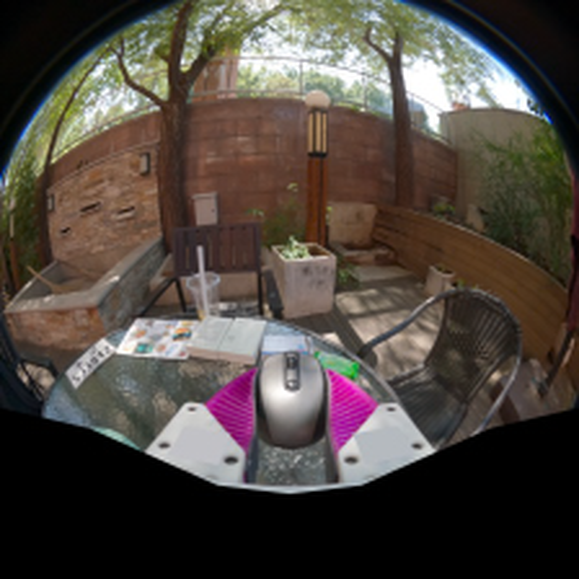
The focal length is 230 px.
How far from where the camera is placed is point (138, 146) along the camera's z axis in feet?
6.850

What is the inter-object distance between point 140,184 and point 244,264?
2531 mm

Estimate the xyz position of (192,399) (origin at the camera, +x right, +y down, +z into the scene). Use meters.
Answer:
(-0.175, 0.199, 0.344)

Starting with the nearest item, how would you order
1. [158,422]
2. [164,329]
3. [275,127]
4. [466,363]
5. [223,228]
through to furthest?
1. [158,422]
2. [164,329]
3. [466,363]
4. [223,228]
5. [275,127]

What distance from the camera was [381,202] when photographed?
3.560 m

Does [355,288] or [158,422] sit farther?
[355,288]

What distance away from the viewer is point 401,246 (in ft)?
9.550

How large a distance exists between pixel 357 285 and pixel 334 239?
122.0 cm

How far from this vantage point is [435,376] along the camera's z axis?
76.6cm

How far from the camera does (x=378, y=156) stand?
125.41 inches

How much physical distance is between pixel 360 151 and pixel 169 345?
3.836m

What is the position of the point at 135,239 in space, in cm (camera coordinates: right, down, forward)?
(-224.4, -72.3, 267.2)

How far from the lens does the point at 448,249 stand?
2.085 meters

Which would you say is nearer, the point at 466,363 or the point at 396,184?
the point at 466,363

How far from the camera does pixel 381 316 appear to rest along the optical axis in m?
1.915

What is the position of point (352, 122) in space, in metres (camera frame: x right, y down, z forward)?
(1.032, -2.719, 2.847)

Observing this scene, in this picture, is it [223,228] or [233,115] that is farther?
[233,115]

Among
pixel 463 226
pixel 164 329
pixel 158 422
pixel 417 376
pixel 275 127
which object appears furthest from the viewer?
pixel 275 127

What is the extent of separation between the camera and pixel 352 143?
3013mm

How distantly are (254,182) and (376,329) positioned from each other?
8.517 feet

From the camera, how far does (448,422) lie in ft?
1.857

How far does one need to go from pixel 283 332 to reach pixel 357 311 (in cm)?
160.1

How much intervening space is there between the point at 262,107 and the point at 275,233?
6.726 feet
